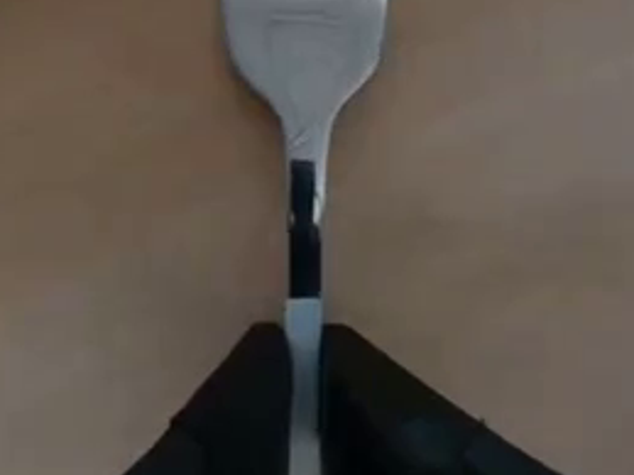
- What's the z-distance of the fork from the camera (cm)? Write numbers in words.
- Nine centimetres.
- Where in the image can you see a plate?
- Can't see any plate.
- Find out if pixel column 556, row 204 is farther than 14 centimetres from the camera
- No.
